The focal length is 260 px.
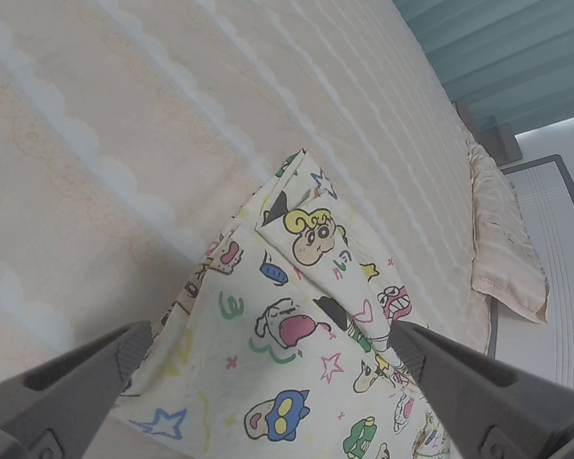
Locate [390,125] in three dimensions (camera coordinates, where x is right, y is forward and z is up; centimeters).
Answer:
(16.2, 35.9, 15.6)

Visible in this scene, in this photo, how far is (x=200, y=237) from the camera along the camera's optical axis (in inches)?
5.56

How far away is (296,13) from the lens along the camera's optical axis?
249mm

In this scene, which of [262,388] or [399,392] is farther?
[399,392]

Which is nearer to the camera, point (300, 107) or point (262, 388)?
point (262, 388)

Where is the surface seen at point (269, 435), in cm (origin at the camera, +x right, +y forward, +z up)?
(-0.9, 14.1, -13.3)

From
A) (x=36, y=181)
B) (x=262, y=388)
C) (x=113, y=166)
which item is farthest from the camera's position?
(x=262, y=388)

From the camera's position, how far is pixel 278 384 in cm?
14.8

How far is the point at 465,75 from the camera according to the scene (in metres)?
1.12

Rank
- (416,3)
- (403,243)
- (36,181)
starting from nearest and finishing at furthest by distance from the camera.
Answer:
1. (36,181)
2. (403,243)
3. (416,3)

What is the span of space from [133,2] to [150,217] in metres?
0.16

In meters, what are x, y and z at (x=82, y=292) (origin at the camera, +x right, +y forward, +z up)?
(-0.093, 0.096, -0.031)

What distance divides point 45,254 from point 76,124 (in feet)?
0.22

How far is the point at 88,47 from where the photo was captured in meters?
0.10

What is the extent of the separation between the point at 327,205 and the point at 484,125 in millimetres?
1802

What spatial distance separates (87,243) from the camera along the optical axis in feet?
0.33

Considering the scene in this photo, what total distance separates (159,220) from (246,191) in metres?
0.06

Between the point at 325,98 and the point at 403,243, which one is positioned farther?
the point at 403,243

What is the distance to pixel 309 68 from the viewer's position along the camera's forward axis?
0.24 m

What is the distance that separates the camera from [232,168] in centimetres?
16.2

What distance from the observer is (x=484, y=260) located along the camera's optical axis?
2.027 feet

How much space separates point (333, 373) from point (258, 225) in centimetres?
12.5

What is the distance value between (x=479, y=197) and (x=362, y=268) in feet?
2.54
